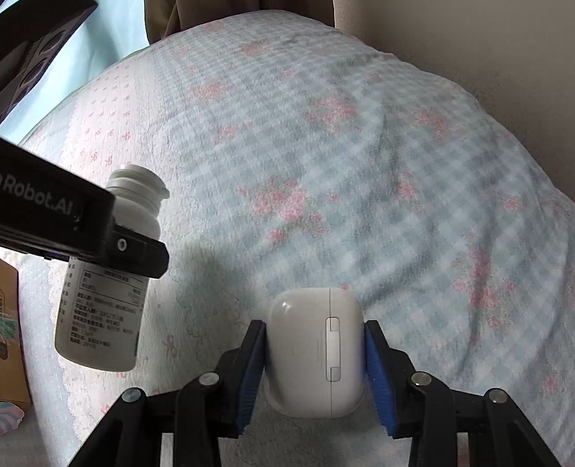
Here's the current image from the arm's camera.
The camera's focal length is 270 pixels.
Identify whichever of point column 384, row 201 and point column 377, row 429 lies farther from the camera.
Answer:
Point column 384, row 201 is further.
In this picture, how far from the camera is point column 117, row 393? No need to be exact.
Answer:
Close to 13 cm.
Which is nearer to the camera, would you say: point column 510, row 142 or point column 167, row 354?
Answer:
Point column 167, row 354 is nearer.
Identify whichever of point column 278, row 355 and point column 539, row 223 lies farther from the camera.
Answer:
Point column 539, row 223 is deeper.
